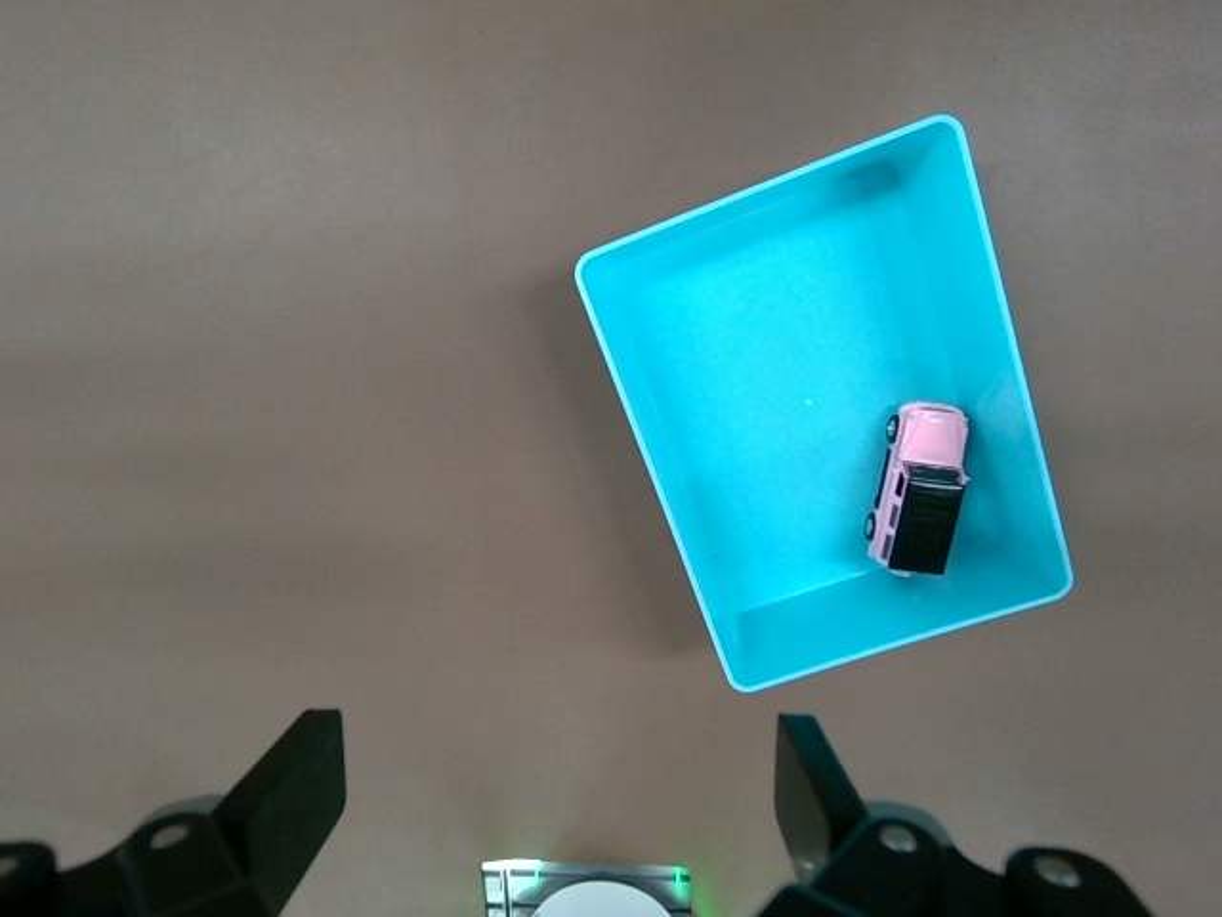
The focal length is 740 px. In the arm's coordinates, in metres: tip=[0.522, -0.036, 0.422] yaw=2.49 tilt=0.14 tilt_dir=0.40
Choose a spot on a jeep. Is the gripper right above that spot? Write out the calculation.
Jeep: pixel (919, 490)
Where the gripper would land: (633, 409)
Gap right in the picture ≈ 0.205 m
Gap up in the picture ≈ -0.049 m
Picture right, in the arm's axes = (cos(yaw), sin(yaw)) = (cos(2.49), sin(2.49)) = (-0.795, 0.606)
Picture up, in the arm's axes = (-sin(yaw), cos(yaw)) = (-0.606, -0.795)
Move = gap right × picture right + gap up × picture up = 0.205 × (-0.795, 0.606) + (-0.049) × (-0.606, -0.795) = (-0.133, 0.163) m
Goal = tip + move = (0.522, -0.036) + (-0.133, 0.163) = (0.389, 0.127) m
Length of the move = √((-0.133)² + 0.163²) = 0.210 m
Lined up (within 0.02 m)? 0.210 ≥ 0.02, so no
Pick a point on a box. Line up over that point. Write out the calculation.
Box: pixel (764, 402)
Where the gripper would land: (633, 409)
Gap right in the picture ≈ 0.101 m
Gap up in the picture ≈ 0.006 m
Picture right, in the arm's axes = (cos(yaw), sin(yaw)) = (cos(2.49), sin(2.49)) = (-0.795, 0.606)
Picture up, in the arm's axes = (-sin(yaw), cos(yaw)) = (-0.606, -0.795)
Move = gap right × picture right + gap up × picture up = 0.101 × (-0.795, 0.606) + 0.006 × (-0.606, -0.795) = (-0.084, 0.056) m
Goal = tip + move = (0.522, -0.036) + (-0.084, 0.056) = (0.438, 0.020) m
Length of the move = √((-0.084)² + 0.056²) = 0.101 m
Lined up before moving (within 0.02 m)? 0.101 ≥ 0.02, so no
